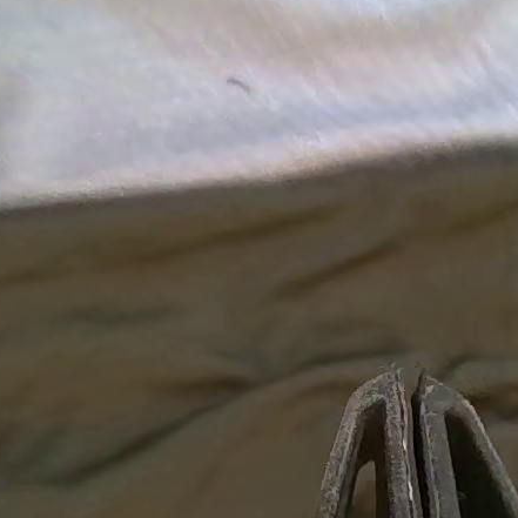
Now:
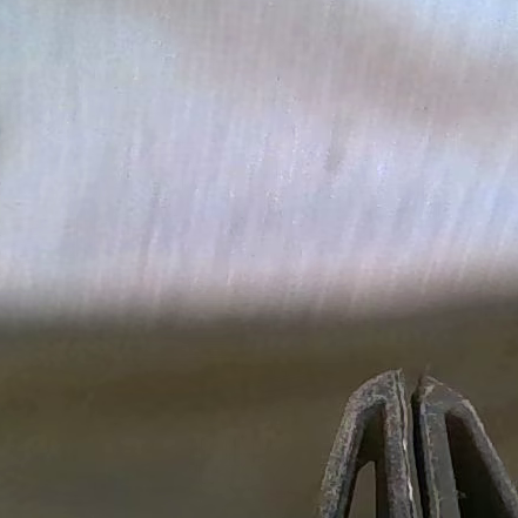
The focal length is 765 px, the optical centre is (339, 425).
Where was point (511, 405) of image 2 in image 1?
[376, 240]
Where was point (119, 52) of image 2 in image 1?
[85, 24]
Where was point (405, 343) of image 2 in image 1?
[301, 203]
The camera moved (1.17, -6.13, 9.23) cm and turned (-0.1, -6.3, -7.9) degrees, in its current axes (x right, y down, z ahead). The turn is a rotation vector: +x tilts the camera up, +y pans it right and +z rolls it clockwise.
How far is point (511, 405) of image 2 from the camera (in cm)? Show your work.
Same point in image 1: (376, 240)
Lens distortion: small
With the camera's turn undone = (376, 240) rotated by (0.1, 6.3, 7.9) degrees = (487, 249)
Parallax in y = 249 - 405 = -156 px
Pixels from centre = 249 - 425 = -176 px
Depth = (focal length * move down - pixels from centre * move ahead) / parallax = (765 * (-6.13) - (-176) * 9.23) / (-156) = (-4689.45 - (-1624.48)) / (-156) = -3064.97 / (-156) = 19.6 cm
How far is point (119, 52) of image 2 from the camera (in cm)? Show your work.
Same point in image 1: (85, 24)
Lens distortion: small
With the camera's turn undone = (85, 24) rotated by (0.1, 6.3, 7.9) degrees = (230, 8)
Parallax in x = 230 - 119 = 111 px
Pixels from centre = 230 - 339 = -109 px
Depth = (focal length * move right - pixels from centre * move ahead) / parallax = (765 * 1.17 - (-109) * 9.23) / 111 = (895.05 - (-1006.07)) / 111 = 1901.12 / 111 = 17.1 cm
